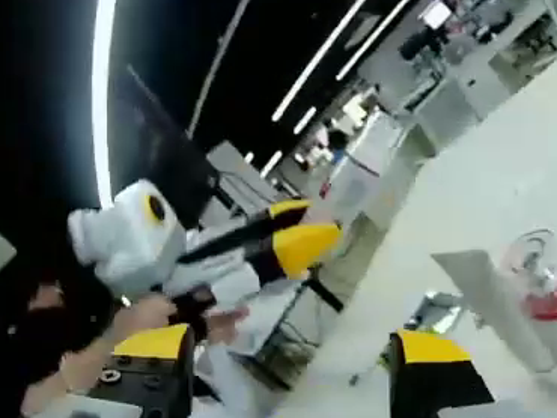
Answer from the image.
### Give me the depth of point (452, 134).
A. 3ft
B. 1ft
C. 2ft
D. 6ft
D

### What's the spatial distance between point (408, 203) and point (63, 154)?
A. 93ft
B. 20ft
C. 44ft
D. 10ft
D

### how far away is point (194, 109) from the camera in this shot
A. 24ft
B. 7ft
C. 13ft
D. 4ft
C

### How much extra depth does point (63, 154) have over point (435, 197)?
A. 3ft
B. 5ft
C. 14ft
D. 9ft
B

